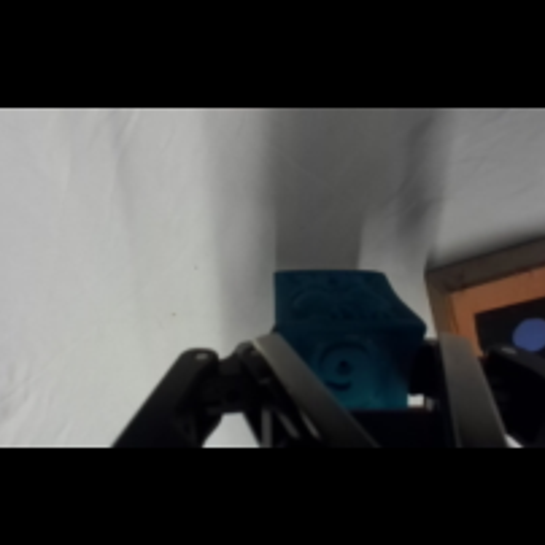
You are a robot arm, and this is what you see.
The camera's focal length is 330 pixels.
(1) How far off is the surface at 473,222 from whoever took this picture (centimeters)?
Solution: Roughly 21.9 cm
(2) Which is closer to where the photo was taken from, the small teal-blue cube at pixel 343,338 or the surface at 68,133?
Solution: The small teal-blue cube at pixel 343,338
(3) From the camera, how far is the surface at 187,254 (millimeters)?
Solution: Roughly 241 mm
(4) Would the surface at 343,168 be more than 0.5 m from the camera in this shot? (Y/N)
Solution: N
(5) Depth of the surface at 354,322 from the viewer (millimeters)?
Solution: Roughly 121 mm
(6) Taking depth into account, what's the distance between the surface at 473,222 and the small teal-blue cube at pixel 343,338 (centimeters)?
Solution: Roughly 15.7 cm
